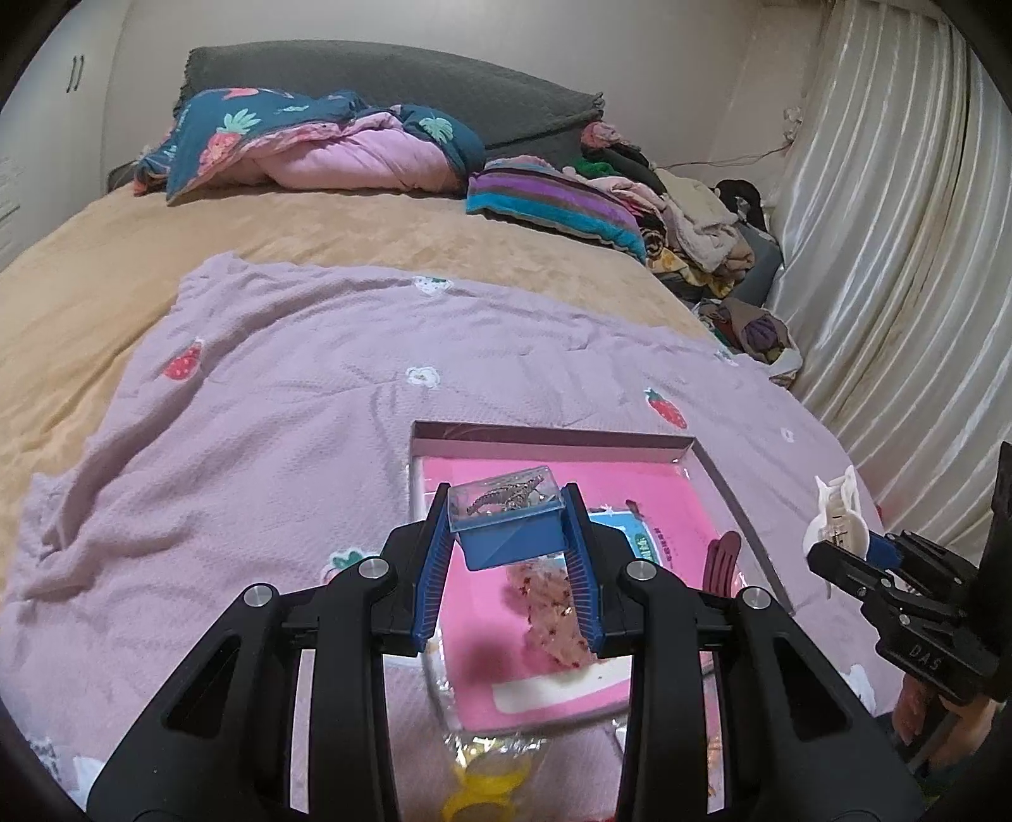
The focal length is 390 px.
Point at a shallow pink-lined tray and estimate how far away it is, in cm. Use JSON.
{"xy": [504, 683], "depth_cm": 19.4}
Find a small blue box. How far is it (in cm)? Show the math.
Pixel: (507, 518)
Endpoints: (452, 531), (563, 506)
Size in the image = sqrt((563 - 452)**2 + (531 - 506)**2) = 114 px
Actual size ~ 3.1 cm
Depth = focal length * actual size / size in the image = 390 * 3.1 / 114 = 10.6 cm
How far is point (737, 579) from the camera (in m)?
0.30
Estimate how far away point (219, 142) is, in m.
0.64
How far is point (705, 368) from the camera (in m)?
0.63
